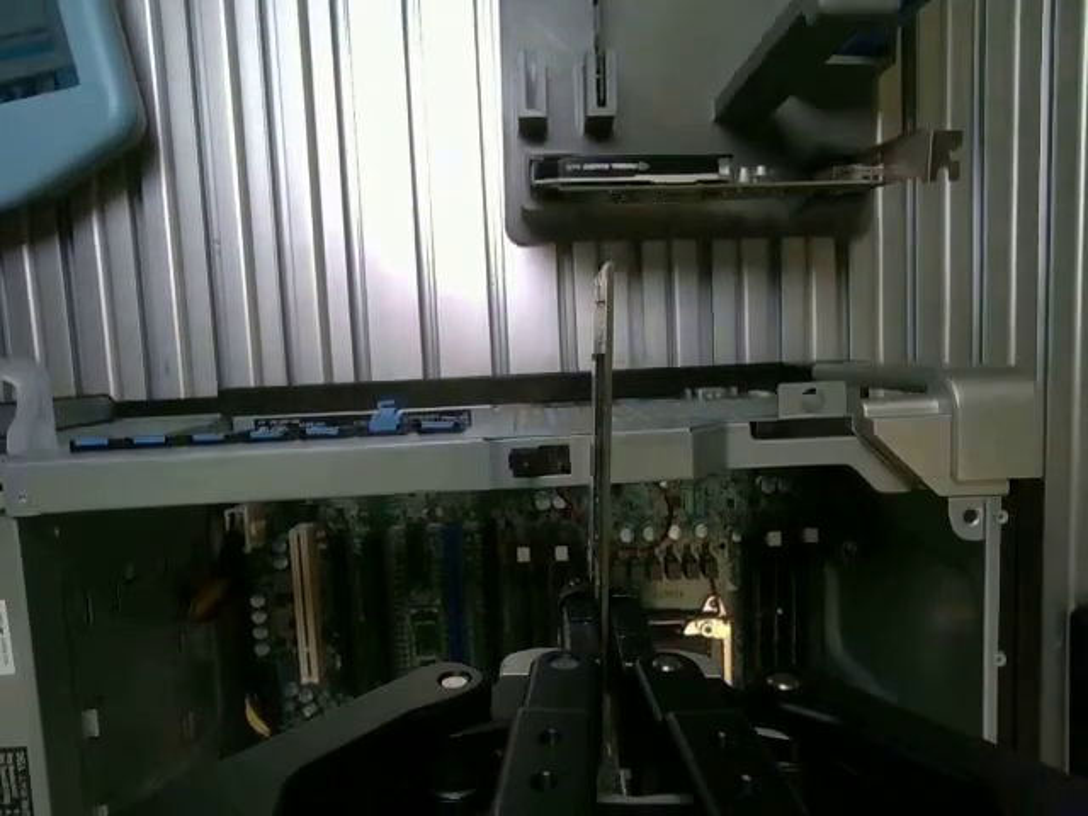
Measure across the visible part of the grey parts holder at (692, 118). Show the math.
Physical span ≈ 20.5 cm
Opposite edges: (504, 122), (873, 112)
Apparent span = √((873 - 504)² + (122 - 112)²) = 369 px
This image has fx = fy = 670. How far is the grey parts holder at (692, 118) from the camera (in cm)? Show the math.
Depth = focal length × physical span / apparent span = 670 × 20.5 / 369 = 37.2 cm
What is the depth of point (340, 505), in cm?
37.0
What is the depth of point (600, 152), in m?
0.36
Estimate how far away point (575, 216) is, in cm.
36.2
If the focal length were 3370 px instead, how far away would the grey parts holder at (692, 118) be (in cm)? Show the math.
Depth = focal length × physical span / apparent span = 3370 × 20.5 / 369 = 187.2 cm
